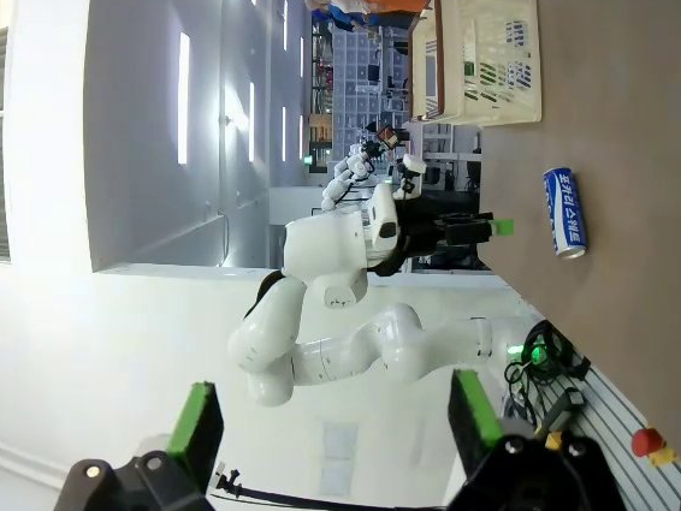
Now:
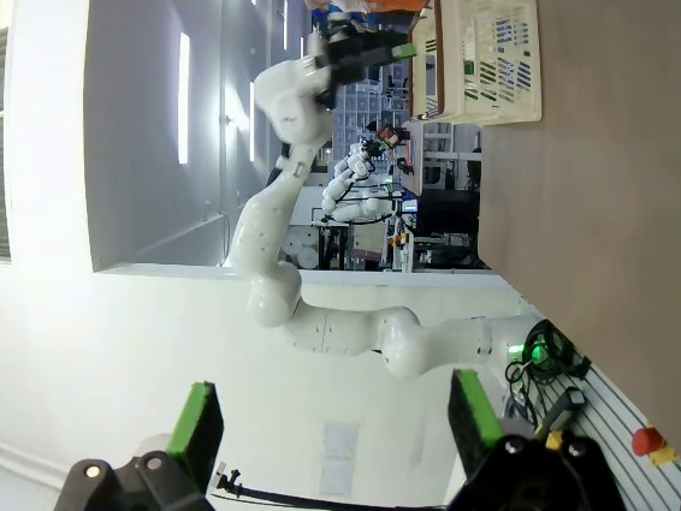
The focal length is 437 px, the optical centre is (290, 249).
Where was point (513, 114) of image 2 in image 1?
[513, 115]
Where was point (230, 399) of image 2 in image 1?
[230, 400]
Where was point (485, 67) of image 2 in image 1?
[485, 68]
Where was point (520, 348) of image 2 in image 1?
[519, 348]
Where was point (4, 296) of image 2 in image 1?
[3, 296]
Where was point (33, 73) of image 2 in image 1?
[32, 73]
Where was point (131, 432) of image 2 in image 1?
[131, 432]
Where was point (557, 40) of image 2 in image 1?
[557, 41]
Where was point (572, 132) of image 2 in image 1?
[571, 134]
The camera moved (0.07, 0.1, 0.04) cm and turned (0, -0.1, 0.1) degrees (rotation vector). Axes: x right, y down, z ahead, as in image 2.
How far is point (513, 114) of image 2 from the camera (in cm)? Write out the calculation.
In image 1: (513, 115)
Lens distortion: too large to triangulate
Estimated depth ≈ 63.9 cm
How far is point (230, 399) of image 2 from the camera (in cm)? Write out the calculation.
In image 1: (230, 400)
Lens distortion: too large to triangulate
Estimated depth ≈ 164.9 cm
